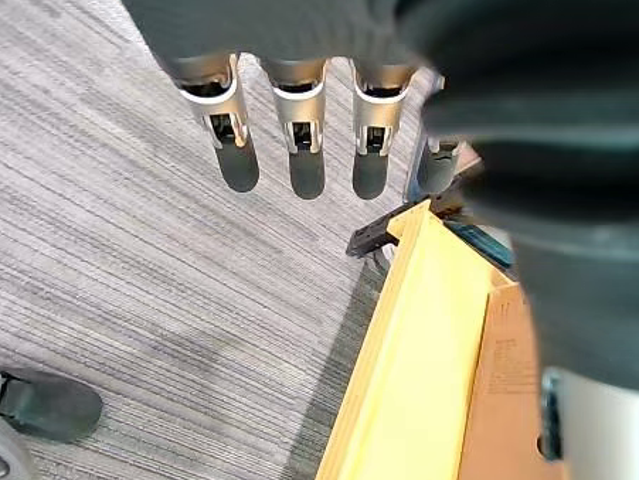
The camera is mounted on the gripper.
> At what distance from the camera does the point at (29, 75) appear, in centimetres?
57.5 cm
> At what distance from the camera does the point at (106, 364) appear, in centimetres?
52.6 cm
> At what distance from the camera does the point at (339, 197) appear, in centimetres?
75.7 cm
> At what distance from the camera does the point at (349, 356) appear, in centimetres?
67.5 cm
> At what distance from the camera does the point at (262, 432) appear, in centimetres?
58.4 cm
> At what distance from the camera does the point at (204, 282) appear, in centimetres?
60.4 cm
